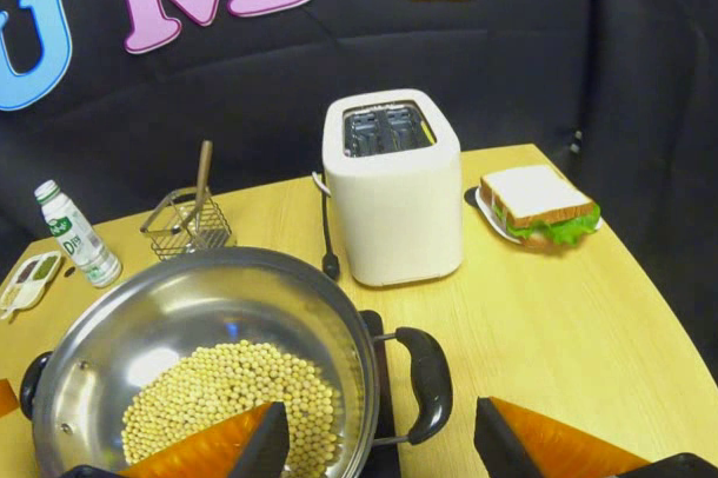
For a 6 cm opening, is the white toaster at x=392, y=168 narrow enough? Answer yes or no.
No.
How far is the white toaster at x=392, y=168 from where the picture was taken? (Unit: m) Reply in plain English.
Relative to the camera, the white toaster at x=392, y=168 sits at a depth of 0.301 m.
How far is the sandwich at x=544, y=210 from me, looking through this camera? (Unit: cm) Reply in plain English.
In this image, the depth of the sandwich at x=544, y=210 is roughly 37.5 cm.
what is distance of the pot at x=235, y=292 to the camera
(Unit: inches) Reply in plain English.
In this image, the depth of the pot at x=235, y=292 is roughly 11.6 in.
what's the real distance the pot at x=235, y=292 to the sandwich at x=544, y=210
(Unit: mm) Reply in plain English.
The real-world distance between the pot at x=235, y=292 and the sandwich at x=544, y=210 is approximately 319 mm.
